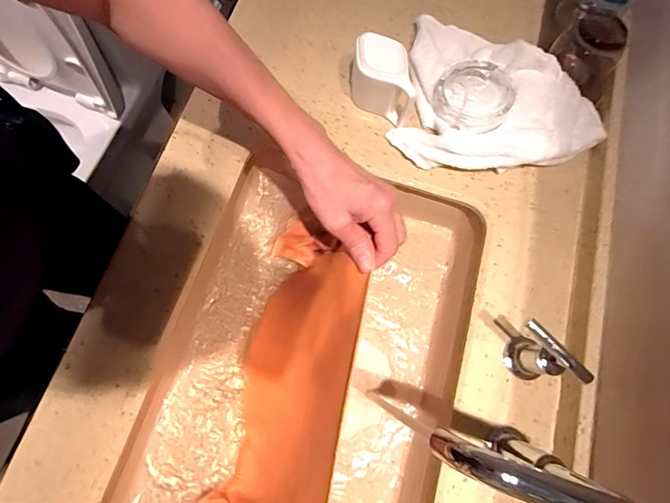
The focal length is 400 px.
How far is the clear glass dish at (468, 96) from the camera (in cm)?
53.9
